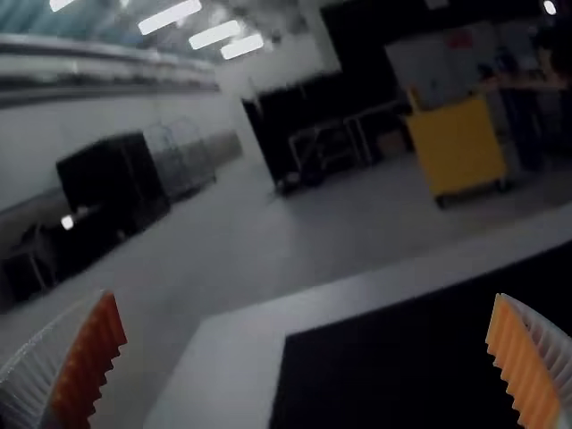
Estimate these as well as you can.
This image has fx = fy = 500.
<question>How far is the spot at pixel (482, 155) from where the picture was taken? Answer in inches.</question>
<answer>Looks like 150.9 inches.</answer>
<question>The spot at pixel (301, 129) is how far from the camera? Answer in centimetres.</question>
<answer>Estimated at 745.5 centimetres.</answer>
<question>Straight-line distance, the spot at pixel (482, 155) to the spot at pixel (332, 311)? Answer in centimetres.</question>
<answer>roughly 320.6 centimetres</answer>
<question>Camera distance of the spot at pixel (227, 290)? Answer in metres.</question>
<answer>3.953 metres or so.</answer>
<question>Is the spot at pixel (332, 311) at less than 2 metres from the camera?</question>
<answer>Yes.</answer>
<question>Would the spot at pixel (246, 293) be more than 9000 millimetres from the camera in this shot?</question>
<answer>No.</answer>
